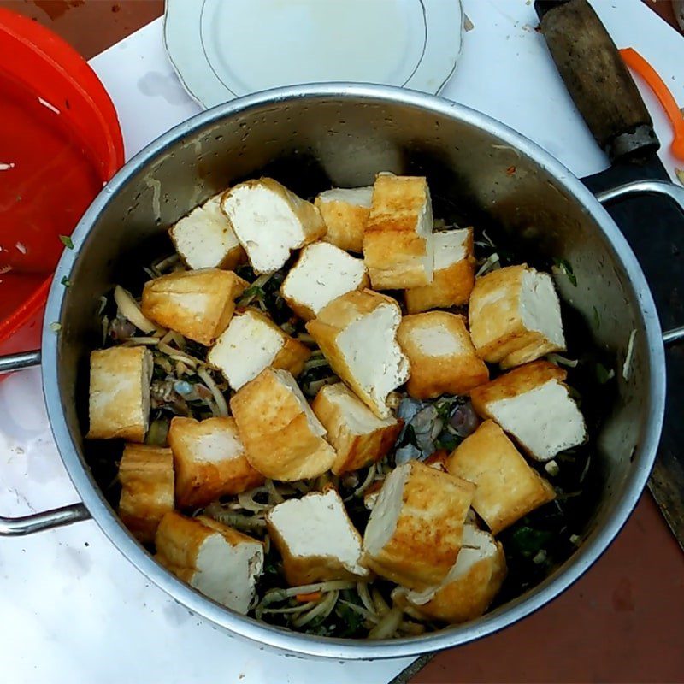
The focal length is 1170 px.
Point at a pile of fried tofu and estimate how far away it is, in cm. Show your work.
Position in the image: (350, 422)
Edges: (91, 378), (580, 412)
Size in the image = sqrt((580 - 91)^2 + (412 - 378)^2) = 490 px
True size ≈ 23.5 cm
Depth = focal length * true size / size in the image = 1170 * 23.5 / 490 = 56.1 cm
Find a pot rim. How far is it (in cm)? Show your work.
Position in the image: (328, 643)
Edges: (46, 344), (657, 442)
Size in the image = sqrt((657 - 46)^2 + (442 - 344)^2) = 619 px
True size ≈ 26.6 cm
Depth = focal length * true size / size in the image = 1170 * 26.6 / 619 = 50.3 cm
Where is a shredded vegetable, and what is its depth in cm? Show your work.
Position in the image: (132, 310)
Edges: (114, 287), (150, 332)
Size in the image = sqrt((150 - 114)^2 + (332 - 287)^2) = 58 px
True size ≈ 2.9 cm
Depth = focal length * true size / size in the image = 1170 * 2.9 / 58 = 58.5 cm
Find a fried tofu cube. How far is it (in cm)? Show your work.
Position in the image: (417, 526)
Edges: (395, 580), (438, 471)
Size in the image = sqrt((438 - 395)^2 + (580 - 471)^2) = 117 px
True size ≈ 5.2 cm
Depth = focal length * true size / size in the image = 1170 * 5.2 / 117 = 52.0 cm
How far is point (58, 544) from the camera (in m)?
0.60
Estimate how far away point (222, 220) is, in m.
0.60
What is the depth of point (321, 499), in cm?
53.5
